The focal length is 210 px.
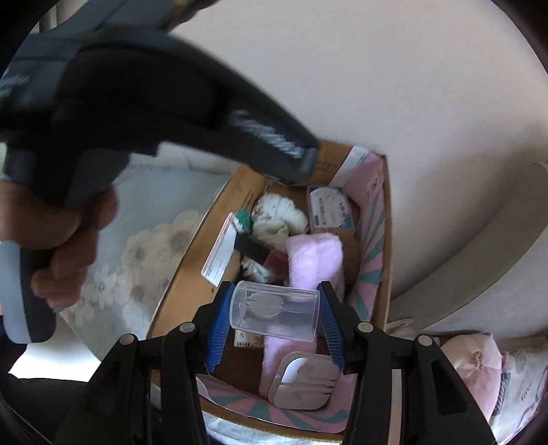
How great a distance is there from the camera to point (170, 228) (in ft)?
0.837

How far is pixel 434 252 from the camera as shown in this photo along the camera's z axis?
10.48 inches

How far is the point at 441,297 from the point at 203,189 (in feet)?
1.363

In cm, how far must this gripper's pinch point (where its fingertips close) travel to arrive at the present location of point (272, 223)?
11.6

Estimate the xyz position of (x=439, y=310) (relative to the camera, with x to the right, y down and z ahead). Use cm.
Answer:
(27.0, 12.8, 24.4)

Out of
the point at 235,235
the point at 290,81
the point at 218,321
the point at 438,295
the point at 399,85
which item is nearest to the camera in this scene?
the point at 218,321

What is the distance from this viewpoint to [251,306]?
0.108 metres

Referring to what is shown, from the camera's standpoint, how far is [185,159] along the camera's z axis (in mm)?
291

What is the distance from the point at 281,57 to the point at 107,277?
327mm

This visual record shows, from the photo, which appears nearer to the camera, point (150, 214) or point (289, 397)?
point (289, 397)

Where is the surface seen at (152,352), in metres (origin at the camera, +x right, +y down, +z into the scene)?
(-0.048, 0.048, 0.064)

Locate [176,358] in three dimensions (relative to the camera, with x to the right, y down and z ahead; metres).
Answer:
(-0.033, 0.043, 0.057)

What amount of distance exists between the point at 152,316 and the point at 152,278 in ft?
0.153

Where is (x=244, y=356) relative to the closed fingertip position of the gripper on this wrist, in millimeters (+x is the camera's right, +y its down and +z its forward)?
(-30, 84, 48)

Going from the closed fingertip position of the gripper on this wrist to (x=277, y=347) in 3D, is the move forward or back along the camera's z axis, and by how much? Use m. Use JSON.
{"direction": "forward", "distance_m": 0.029}

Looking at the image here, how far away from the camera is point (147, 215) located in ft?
0.884

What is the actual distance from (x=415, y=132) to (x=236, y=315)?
0.732 feet

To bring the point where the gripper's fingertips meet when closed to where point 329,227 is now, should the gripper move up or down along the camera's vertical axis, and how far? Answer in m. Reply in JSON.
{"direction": "up", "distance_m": 0.042}

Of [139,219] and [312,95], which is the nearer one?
[312,95]

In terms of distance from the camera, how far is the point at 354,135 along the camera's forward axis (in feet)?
0.614

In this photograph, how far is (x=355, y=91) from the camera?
15.1cm

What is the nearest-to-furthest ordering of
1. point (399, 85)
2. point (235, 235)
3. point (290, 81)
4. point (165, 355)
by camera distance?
point (165, 355), point (399, 85), point (290, 81), point (235, 235)

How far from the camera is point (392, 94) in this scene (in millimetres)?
139

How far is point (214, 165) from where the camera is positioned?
0.933 feet

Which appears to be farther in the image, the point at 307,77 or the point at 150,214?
the point at 150,214

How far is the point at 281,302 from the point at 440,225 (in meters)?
0.263

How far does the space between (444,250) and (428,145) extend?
0.627 feet
